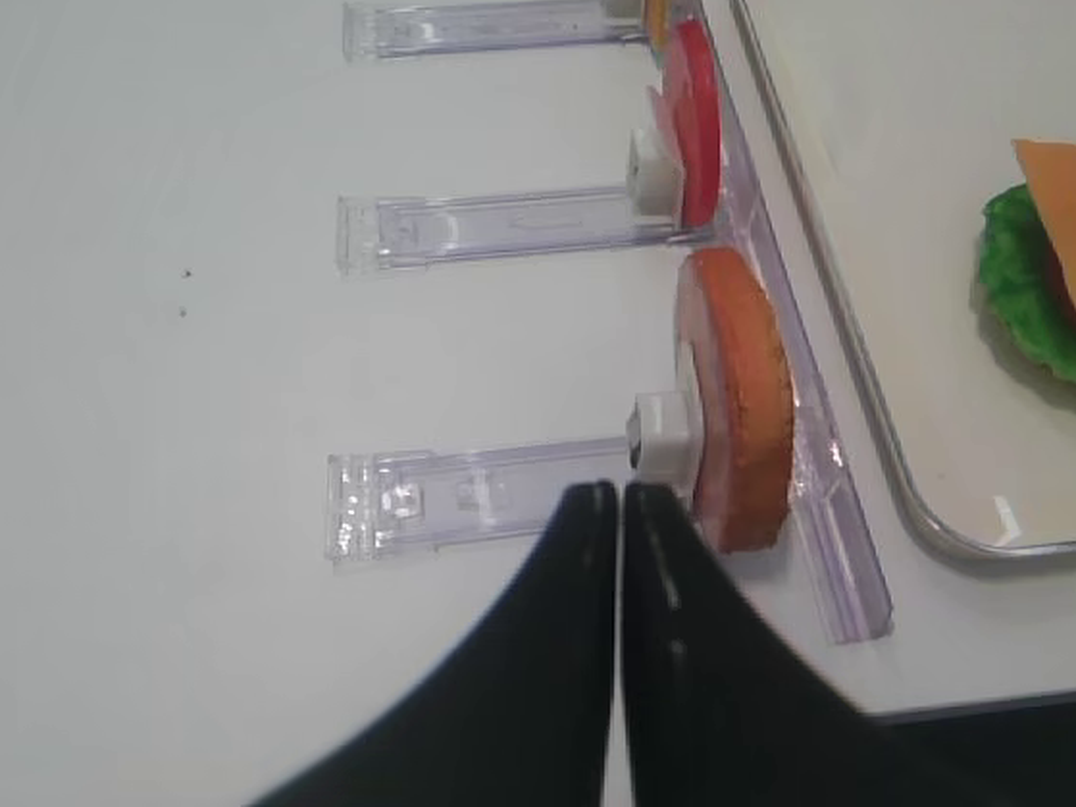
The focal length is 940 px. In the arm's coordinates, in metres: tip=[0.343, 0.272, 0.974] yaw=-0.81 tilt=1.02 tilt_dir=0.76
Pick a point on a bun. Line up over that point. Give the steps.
Bun: at (736, 393)
Going straight down, the gripper lands: below the image
Gap right in the image: about 0.033 m
Gap up in the image: about 0.084 m
Image right, in the arm's axes = (cos(yaw), sin(yaw)) = (cos(-0.81), sin(-0.81)) = (0.689, -0.724)
Image up, in the arm's axes = (-sin(yaw), cos(yaw)) = (0.724, 0.689)
Move = gap right * image right + gap up * image up = 0.033 * (0.689, -0.724) + 0.084 * (0.724, 0.689) = (0.084, 0.034) m
New position = tip + move = (0.343, 0.272) + (0.084, 0.034) = (0.427, 0.306) m
Distance to move = sqrt(0.084^2 + 0.034^2) = 0.091 m
Lined up before the move (within 0.02 m)? 0.091 >= 0.02, so no
